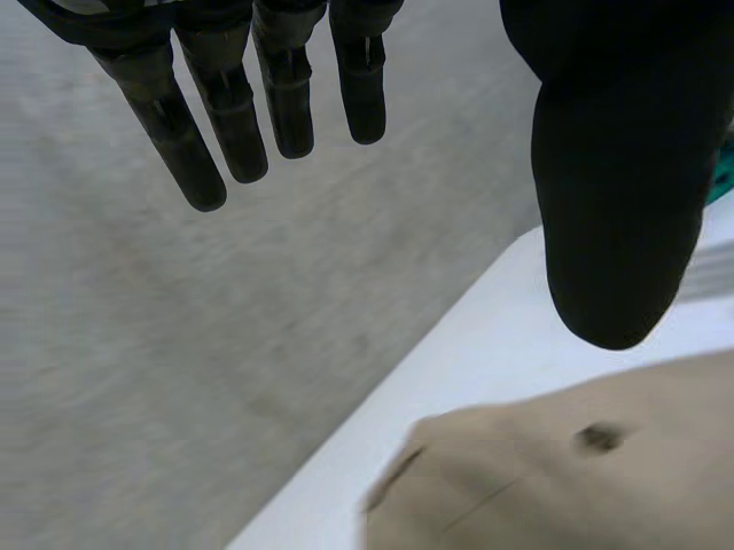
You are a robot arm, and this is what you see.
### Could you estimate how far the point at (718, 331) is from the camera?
32.6 cm

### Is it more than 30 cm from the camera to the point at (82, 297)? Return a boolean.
true

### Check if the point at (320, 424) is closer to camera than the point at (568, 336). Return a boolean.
false

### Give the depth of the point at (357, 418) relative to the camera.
67.2 cm

